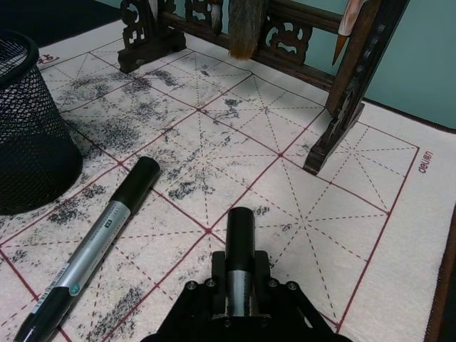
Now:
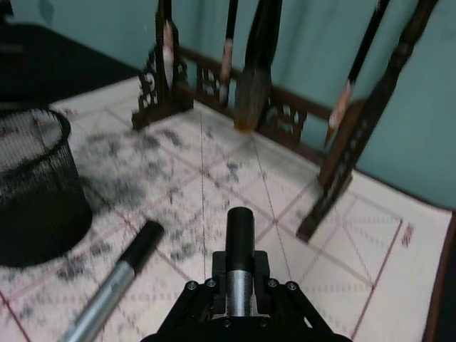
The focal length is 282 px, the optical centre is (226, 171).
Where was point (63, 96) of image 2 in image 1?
[43, 43]
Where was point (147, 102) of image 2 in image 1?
[133, 39]
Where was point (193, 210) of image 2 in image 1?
[191, 148]
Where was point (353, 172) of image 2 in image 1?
[364, 101]
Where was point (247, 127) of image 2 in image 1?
[245, 52]
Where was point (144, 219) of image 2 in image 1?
[138, 159]
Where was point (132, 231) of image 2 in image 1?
[126, 172]
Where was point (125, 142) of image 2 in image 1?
[114, 85]
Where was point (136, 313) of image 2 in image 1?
[135, 250]
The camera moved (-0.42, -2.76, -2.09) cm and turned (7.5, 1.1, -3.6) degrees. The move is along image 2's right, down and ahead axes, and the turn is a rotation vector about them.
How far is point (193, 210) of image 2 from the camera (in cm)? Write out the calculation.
In image 1: (191, 148)
Lens distortion: small
Corrected for the turn = (191, 148) rotated by (-7.5, -1.1, 3.6) degrees = (186, 183)
Disparity in y = 183 - 210 = -27 px
Pixels from centre = 183 - 171 = 12 px
Depth = (focal length * move down - pixels from centre * move ahead) / disparity = (282 * (-2.76) - 12 * (-2.09)) / (-27) = (-778.32 - (-25.08)) / (-27) = -753.24 / (-27) = 27.9 cm
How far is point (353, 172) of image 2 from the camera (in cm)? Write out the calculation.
In image 1: (364, 101)
Lens distortion: small
Corrected for the turn = (364, 101) rotated by (-7.5, -1.1, 3.6) degrees = (357, 148)
Disparity in y = 148 - 172 = -24 px
Pixels from centre = 148 - 171 = -23 px
Depth = (focal length * move down - pixels from centre * move ahead) / disparity = (282 * (-2.76) - (-23) * (-2.09)) / (-24) = (-778.32 - 48.07) / (-24) = -826.39 / (-24) = 34.4 cm
